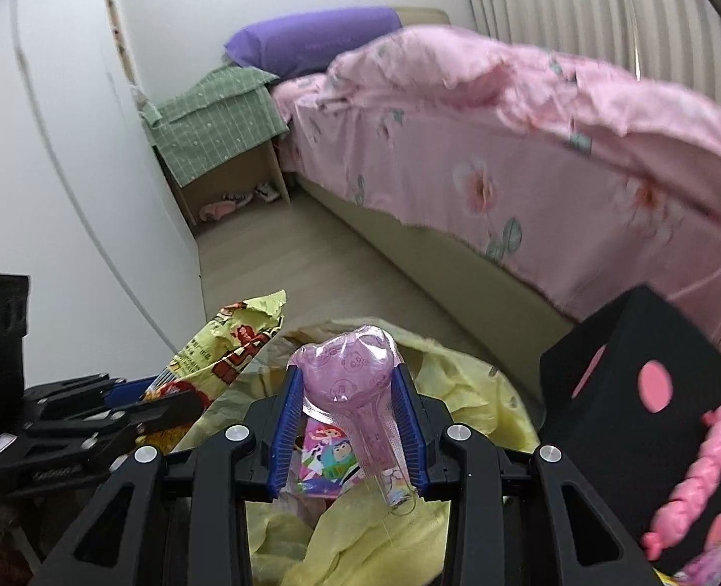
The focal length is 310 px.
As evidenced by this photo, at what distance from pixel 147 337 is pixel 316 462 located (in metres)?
0.53

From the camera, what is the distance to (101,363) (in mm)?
330

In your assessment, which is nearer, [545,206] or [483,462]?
[483,462]

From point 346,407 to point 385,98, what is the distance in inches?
28.85

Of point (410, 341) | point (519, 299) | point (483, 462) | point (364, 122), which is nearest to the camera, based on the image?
point (483, 462)

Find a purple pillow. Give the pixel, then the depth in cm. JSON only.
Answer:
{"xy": [316, 39], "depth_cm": 136.1}

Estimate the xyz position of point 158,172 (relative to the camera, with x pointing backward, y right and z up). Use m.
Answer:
(-1.151, -0.929, 0.566)

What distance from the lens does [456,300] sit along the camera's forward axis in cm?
77.1

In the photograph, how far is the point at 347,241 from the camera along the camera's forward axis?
1.28m

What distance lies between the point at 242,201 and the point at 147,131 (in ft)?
2.56

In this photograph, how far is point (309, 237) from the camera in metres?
1.36

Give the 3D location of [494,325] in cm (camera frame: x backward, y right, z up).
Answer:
(-66.1, 30.3, -7.2)

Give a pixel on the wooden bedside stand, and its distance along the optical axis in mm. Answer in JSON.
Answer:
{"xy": [240, 180], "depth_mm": 1733}

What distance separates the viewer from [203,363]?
0.17m

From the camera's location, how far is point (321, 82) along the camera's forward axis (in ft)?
3.90

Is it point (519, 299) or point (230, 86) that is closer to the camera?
point (519, 299)

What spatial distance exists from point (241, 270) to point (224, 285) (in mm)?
99

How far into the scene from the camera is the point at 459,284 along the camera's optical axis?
0.73 metres

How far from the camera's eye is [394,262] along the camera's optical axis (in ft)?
3.39
